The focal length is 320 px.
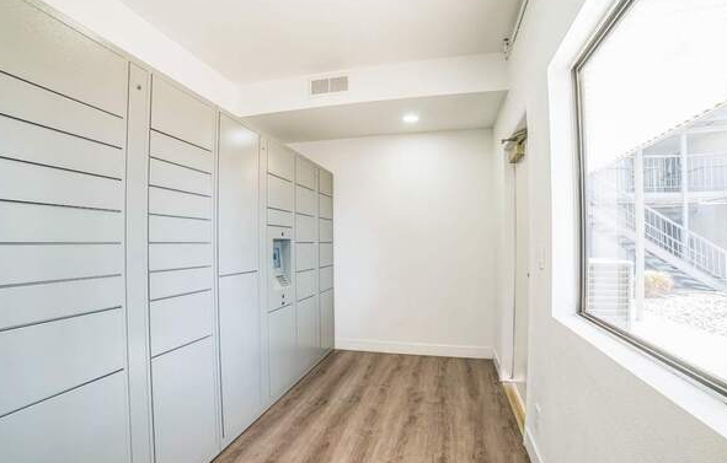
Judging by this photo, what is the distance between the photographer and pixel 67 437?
1221mm

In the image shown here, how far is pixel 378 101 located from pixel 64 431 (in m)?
2.95

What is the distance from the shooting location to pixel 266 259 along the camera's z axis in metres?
2.53

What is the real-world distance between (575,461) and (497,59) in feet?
9.44

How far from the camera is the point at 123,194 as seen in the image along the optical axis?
1454 millimetres

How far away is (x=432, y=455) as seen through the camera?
1.97 meters

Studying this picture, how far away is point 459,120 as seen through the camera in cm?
345

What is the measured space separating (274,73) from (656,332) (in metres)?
3.37

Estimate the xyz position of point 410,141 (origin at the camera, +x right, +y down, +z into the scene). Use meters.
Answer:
(0.56, -1.07, 3.87)

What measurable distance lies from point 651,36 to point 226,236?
2.22m

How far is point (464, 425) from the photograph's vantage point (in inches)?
89.7

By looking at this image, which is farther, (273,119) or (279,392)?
(273,119)

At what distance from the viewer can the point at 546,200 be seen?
169 centimetres

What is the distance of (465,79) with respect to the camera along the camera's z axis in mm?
2834

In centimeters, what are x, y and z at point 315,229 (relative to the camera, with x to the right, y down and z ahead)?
(-52, -2, 349)

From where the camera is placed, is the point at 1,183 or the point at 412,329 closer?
the point at 1,183

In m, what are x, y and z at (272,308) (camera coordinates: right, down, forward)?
(-0.74, 0.63, 2.60)

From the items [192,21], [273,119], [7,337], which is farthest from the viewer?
[273,119]

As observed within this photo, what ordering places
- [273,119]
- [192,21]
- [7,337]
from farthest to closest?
[273,119], [192,21], [7,337]

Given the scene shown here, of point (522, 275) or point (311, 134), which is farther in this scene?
point (311, 134)

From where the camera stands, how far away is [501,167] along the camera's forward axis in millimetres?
3084

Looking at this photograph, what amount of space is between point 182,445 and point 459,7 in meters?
3.26

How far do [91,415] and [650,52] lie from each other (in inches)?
97.0
